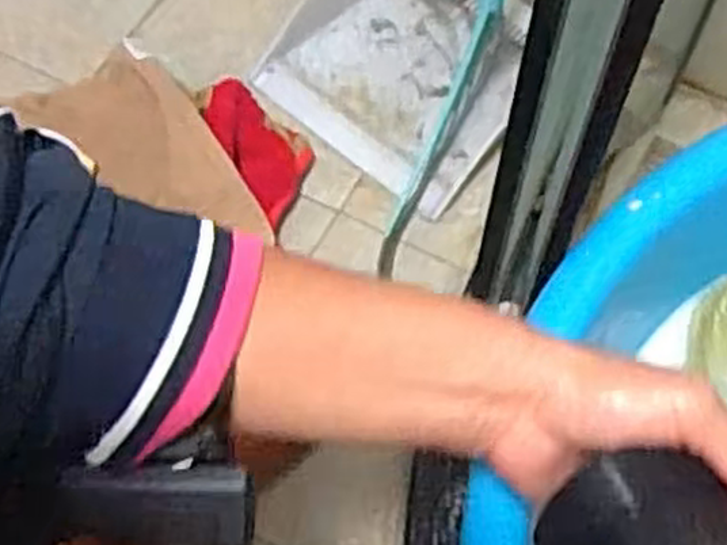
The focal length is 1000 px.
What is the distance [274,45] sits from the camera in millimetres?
1064

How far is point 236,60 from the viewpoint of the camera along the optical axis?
107.7 centimetres

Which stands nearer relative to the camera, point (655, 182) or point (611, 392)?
point (611, 392)

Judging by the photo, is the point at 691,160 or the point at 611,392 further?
the point at 691,160

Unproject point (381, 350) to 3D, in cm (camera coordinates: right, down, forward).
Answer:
(0.7, 2.9, 37.6)

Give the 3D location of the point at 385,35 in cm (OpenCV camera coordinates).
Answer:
(2.4, -25.4, 106.9)

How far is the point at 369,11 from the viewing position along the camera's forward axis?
107.9 centimetres

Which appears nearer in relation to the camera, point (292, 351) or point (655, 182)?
point (292, 351)

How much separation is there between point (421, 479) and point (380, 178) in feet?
1.114

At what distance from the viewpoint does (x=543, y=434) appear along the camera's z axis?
0.384 m

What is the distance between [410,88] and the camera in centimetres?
105.2

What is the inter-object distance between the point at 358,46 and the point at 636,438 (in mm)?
766

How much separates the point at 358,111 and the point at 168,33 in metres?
0.254

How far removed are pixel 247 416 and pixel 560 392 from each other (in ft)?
0.386

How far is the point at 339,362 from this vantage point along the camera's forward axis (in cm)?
37.2

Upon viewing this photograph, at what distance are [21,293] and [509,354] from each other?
0.176m

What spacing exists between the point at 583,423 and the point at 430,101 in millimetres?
712

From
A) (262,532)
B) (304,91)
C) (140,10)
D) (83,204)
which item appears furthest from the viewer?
(140,10)

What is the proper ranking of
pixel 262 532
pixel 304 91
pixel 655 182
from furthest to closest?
pixel 304 91
pixel 262 532
pixel 655 182

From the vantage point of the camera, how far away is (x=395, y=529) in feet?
2.720

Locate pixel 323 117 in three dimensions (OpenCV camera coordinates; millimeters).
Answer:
(-41, -160, 1027)

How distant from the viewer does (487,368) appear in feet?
1.247

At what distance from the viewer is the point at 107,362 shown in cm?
37.2
